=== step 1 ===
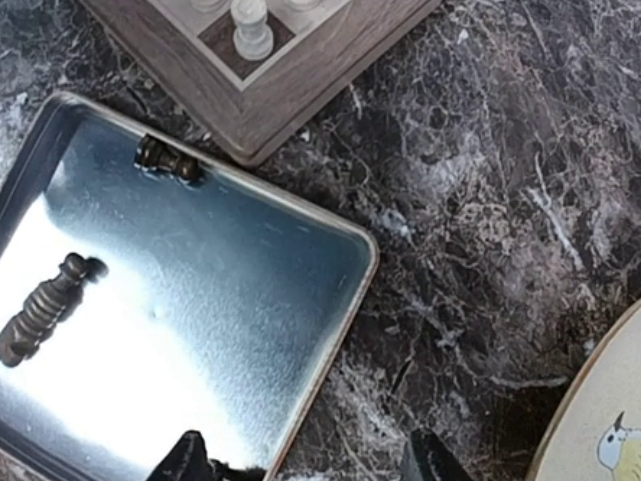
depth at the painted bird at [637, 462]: 19.0 cm.
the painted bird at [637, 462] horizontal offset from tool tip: Right: 16.9 cm.
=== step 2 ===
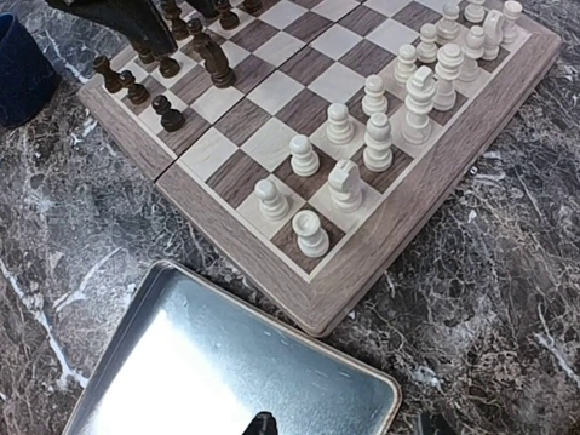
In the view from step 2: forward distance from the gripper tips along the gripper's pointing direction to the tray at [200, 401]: 8.8 cm.
